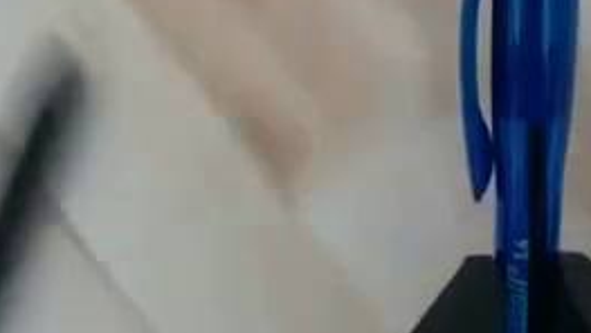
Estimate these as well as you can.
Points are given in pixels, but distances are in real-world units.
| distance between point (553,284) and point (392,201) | 61 mm |
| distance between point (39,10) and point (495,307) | 138 mm |
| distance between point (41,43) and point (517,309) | 131 mm |
